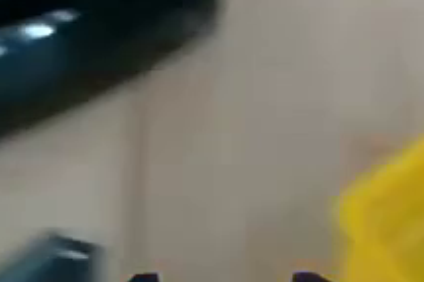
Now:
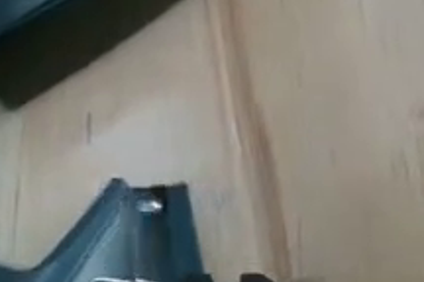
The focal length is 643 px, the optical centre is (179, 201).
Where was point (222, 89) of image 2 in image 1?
[125, 167]
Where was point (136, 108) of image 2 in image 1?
[61, 170]
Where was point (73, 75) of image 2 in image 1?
[20, 134]
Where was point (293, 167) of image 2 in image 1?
[161, 234]
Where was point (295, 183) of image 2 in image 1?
[160, 245]
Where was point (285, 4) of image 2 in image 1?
[183, 112]
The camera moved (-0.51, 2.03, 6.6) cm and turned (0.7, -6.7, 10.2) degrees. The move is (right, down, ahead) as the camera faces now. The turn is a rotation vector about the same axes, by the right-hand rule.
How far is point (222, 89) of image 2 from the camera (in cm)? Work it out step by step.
Match in image 1: (125, 167)
Lens distortion: small
Corrected for the turn = (125, 167) rotated by (-0.7, 6.7, -10.2) degrees = (195, 178)
Shift in y = 178 - 89 = 89 px
Pixels from centre = 178 - 201 = -23 px
Depth = (focal length * move down - pixels from centre * move ahead) / shift = (643 * 2.03 - (-23) * 6.6) / 89 = (1305.29 - (-151.8)) / 89 = 1457.09 / 89 = 16.4 cm
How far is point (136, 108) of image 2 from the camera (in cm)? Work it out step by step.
Match in image 1: (61, 170)
Lens distortion: small
Corrected for the turn = (61, 170) rotated by (-0.7, 6.7, -10.2) degrees = (134, 193)
Shift in y = 193 - 108 = 85 px
Pixels from centre = 193 - 201 = -8 px
Depth = (focal length * move down - pixels from centre * move ahead) / shift = (643 * 2.03 - (-8) * 6.6) / 85 = (1305.29 - (-52.8)) / 85 = 1358.09 / 85 = 16.0 cm
